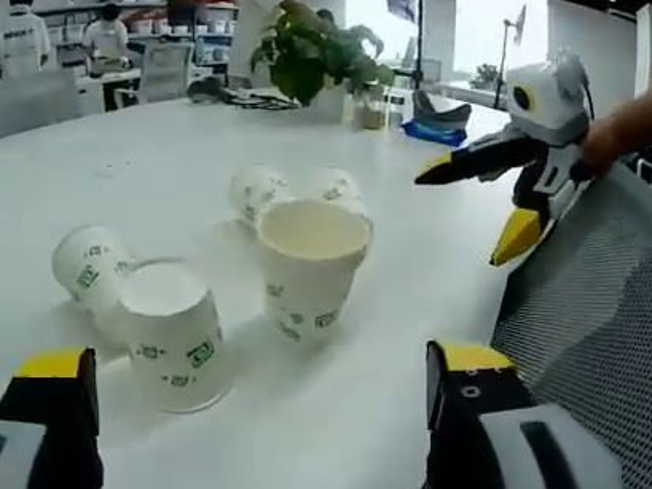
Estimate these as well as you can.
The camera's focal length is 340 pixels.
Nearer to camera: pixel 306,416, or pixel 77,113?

pixel 306,416

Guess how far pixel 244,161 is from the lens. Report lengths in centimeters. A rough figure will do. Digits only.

58

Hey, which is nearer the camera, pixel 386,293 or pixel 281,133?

pixel 386,293

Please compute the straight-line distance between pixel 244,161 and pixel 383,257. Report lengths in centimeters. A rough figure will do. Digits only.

34

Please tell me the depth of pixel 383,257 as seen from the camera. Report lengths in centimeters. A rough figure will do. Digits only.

37

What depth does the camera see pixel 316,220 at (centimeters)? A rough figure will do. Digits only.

25

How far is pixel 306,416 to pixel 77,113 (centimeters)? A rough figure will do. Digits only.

115

